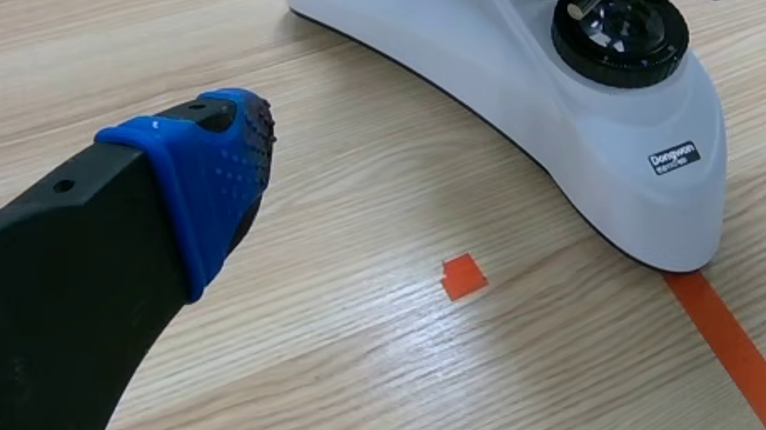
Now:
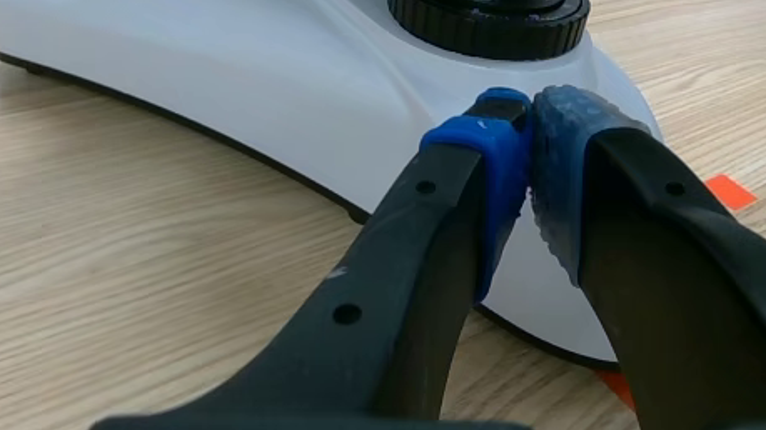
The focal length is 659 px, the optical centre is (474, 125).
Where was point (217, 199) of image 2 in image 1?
[437, 129]
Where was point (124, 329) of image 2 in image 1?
[396, 215]
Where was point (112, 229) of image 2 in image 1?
[380, 148]
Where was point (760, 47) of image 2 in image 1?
out of view
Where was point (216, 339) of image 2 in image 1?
[443, 225]
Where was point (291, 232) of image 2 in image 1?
[482, 157]
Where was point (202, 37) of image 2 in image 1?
[430, 31]
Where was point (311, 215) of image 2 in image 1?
[494, 145]
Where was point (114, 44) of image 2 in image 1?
[372, 23]
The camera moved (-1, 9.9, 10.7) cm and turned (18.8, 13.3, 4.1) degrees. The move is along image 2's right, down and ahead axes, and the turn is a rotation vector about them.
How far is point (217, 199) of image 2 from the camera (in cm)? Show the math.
Same point in image 1: (437, 129)
Lens distortion: small
Without the rotation = (437, 129) rotated by (-18.8, -13.3, -4.1) degrees = (279, 369)
Parallax in y = 369 - 199 = 170 px
Pixels from centre = 369 - 125 = 244 px
Depth = (focal length × move down - pixels from centre × move ahead) / parallax = (659 × 9.9 - 244 × 10.7) / 170 = (6524.1 - 2610.8) / 170 = 3913.3 / 170 = 23.0 cm
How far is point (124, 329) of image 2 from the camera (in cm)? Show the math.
Same point in image 1: (396, 215)
Lens distortion: small
Without the rotation = (396, 215) rotated by (-18.8, -13.3, -4.1) degrees = (230, 482)
Parallax in y = 482 - 329 = 153 px
Pixels from centre = 482 - 125 = 357 px
Depth = (focal length × move down - pixels from centre × move ahead) / parallax = (659 × 9.9 - 357 × 10.7) / 153 = (6524.1 - 3819.9) / 153 = 2704.2 / 153 = 17.7 cm
